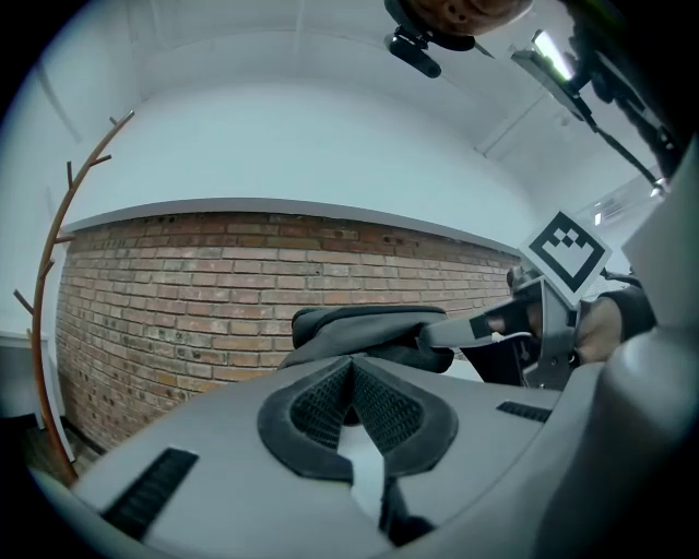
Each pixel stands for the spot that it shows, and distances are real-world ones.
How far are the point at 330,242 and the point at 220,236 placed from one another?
49.4 centimetres

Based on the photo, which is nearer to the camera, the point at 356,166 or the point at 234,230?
the point at 234,230

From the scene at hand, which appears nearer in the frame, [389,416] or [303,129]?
[389,416]

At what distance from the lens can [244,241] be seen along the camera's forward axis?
0.622 metres

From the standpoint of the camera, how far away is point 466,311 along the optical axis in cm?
87.0

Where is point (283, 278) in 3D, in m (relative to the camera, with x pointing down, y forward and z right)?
(0.006, 0.633, -0.268)

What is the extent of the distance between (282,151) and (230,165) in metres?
0.242

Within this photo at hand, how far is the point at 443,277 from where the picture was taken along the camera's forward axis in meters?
0.876

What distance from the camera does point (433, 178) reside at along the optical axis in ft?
2.945

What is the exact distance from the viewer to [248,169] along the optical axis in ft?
1.832

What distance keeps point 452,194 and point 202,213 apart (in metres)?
1.425

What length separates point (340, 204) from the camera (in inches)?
24.93

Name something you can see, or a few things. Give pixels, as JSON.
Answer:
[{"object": "backpack", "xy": [362, 329]}, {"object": "coat rack", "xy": [40, 282]}]

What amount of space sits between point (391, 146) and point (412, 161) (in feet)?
0.523

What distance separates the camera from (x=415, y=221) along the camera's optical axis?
0.754m

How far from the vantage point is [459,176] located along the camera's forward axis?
3.411ft

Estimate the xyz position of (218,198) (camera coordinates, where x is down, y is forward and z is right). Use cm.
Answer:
(-30.6, 49.8, -50.4)

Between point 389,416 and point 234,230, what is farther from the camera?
point 234,230
